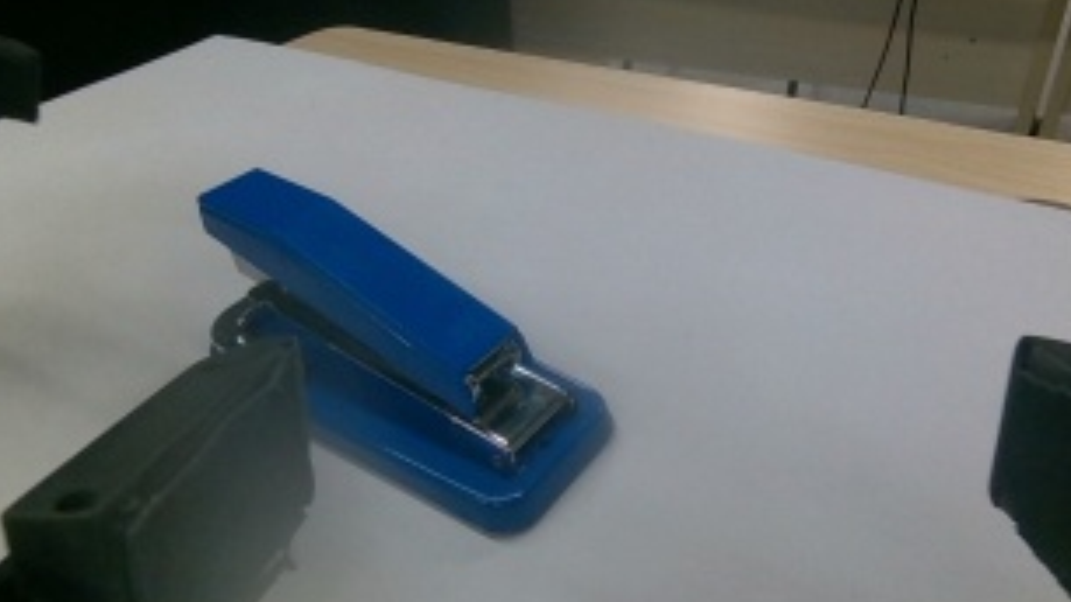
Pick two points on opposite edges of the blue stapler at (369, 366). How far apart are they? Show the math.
Real span ≈ 5.9 cm
Edges: (321, 437), (437, 270)
Span in the image = √((437 − 321)² + (437 − 270)²) = 203 px
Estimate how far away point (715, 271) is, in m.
0.27
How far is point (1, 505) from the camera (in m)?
0.21
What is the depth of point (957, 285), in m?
0.25
